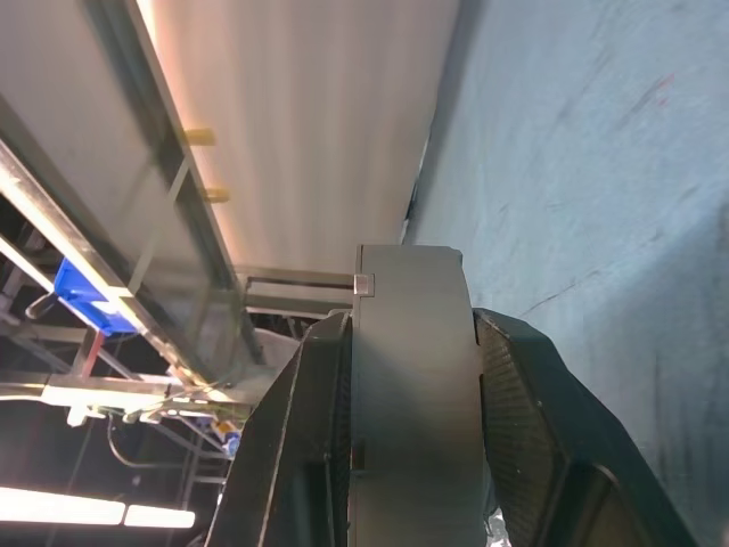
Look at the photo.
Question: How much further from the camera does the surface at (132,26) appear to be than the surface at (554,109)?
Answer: The gap is 31.3 cm.

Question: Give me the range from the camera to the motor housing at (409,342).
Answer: The motor housing at (409,342) sits about 8.9 cm away.

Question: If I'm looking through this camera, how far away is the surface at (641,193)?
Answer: Approximately 16.1 cm.

